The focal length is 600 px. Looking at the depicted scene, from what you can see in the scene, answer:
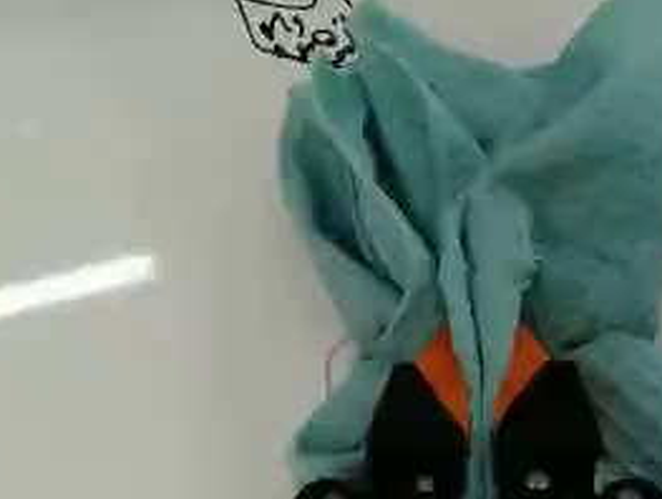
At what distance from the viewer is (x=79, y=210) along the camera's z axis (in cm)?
28.1

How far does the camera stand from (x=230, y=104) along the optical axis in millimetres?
275

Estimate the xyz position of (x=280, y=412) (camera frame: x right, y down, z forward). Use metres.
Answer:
(-0.017, 0.060, 0.232)

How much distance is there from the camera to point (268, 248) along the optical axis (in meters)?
0.25

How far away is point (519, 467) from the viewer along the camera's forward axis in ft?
0.39

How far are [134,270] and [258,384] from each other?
71 millimetres

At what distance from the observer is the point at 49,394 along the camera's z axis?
0.856 ft

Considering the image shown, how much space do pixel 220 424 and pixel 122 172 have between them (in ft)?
0.38

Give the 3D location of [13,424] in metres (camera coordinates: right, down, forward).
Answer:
(-0.116, 0.067, 0.261)

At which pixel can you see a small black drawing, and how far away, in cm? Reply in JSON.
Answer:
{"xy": [295, 8], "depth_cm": 28.0}

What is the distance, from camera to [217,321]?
0.25 meters

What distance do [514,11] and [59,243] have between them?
214mm

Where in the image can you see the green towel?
(592, 182)

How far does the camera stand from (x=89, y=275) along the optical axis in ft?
0.89

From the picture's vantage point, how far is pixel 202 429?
0.783ft
